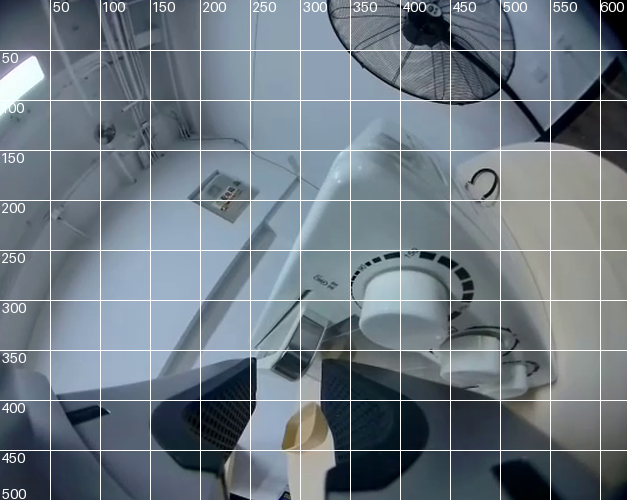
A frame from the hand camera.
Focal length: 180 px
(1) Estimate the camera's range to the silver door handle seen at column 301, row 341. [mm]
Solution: 117
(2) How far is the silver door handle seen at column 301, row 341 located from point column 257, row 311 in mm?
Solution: 1318
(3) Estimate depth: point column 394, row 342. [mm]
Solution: 72
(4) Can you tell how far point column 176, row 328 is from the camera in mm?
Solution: 946
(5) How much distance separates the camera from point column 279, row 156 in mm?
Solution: 1737
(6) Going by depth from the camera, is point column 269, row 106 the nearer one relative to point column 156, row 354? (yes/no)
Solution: no
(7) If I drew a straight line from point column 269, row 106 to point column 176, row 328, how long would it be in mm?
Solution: 1969
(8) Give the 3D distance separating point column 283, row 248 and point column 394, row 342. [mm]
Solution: 1528
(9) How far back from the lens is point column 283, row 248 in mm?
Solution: 1568
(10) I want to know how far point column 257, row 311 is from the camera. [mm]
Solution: 1292
